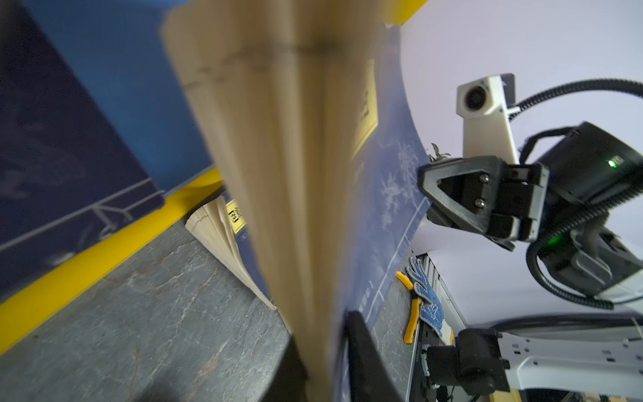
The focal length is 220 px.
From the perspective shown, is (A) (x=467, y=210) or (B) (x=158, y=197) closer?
(B) (x=158, y=197)

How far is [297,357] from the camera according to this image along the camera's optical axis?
6.8 centimetres

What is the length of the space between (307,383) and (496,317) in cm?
87.6

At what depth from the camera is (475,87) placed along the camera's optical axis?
8.39 inches

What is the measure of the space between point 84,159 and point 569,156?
34.7 cm

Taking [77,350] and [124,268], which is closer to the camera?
[77,350]

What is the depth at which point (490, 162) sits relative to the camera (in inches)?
7.78

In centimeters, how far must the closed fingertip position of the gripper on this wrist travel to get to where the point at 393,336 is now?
41.1

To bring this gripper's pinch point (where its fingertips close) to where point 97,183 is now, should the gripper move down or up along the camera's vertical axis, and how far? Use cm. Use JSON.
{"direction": "up", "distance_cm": 5.6}

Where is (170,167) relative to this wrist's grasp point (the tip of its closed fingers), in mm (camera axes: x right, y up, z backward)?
(-79, 66, -22)

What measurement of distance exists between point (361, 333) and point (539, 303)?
84.2 centimetres

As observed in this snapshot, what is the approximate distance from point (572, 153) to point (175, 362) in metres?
0.41

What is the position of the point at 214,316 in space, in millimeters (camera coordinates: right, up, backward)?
(-114, -113, -232)

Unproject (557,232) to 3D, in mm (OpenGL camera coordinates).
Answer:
(248, -34, -241)

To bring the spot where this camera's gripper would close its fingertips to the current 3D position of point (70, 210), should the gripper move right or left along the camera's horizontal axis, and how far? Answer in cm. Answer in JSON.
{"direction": "left", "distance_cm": 7.7}

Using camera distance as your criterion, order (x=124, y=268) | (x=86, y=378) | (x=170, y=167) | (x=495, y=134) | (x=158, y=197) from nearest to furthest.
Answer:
(x=158, y=197) → (x=170, y=167) → (x=86, y=378) → (x=124, y=268) → (x=495, y=134)

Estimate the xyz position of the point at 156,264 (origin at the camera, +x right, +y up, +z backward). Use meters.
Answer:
(-0.160, -0.059, -0.214)

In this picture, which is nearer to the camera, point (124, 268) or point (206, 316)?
point (124, 268)

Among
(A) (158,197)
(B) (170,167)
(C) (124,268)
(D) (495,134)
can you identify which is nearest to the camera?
(A) (158,197)

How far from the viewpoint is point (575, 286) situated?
0.823 feet

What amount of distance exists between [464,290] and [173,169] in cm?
83.6

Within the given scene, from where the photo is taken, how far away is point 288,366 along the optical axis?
65 mm

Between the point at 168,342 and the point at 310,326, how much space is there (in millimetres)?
196

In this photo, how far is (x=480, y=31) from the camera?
0.47 m

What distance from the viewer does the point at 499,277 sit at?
65.1 cm

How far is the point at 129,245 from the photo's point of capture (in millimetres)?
195

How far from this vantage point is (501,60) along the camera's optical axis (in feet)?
1.56
